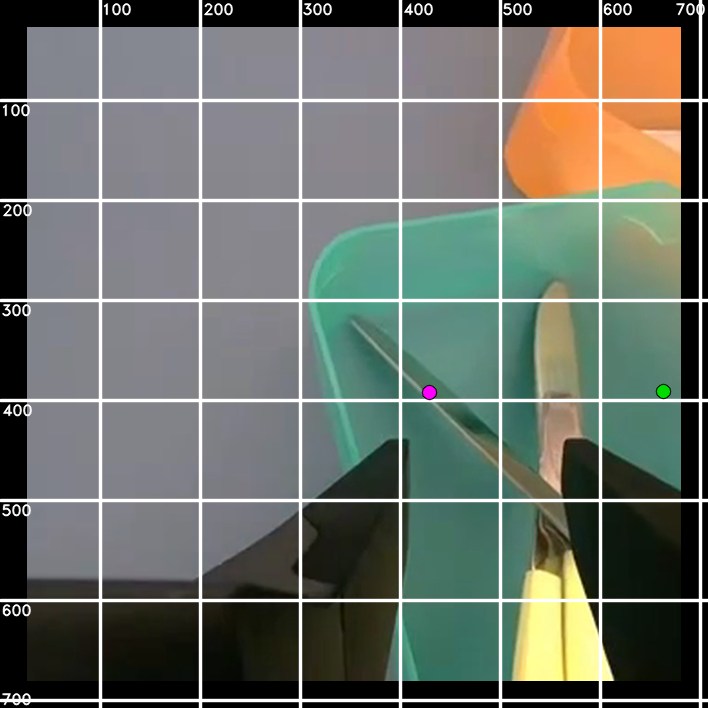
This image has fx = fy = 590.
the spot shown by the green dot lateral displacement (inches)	2.8 right
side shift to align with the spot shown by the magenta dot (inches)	0.4 left
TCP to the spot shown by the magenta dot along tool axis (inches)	3.4
